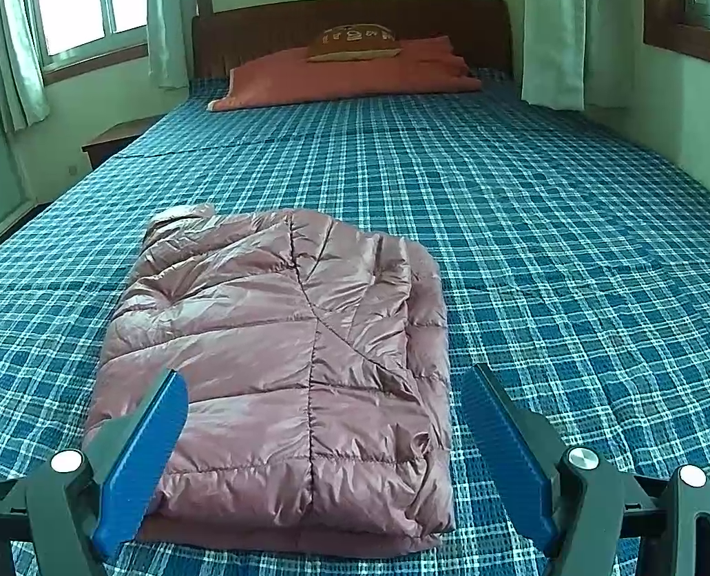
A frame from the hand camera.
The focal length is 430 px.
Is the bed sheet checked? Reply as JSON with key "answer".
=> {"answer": "yes"}
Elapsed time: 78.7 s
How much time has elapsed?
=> 78.7 s
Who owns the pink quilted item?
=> Can't tell from the photo
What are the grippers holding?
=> Nothing
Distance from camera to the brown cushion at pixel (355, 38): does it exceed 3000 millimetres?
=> nope
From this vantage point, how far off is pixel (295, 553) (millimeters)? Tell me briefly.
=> 226 millimetres or so.
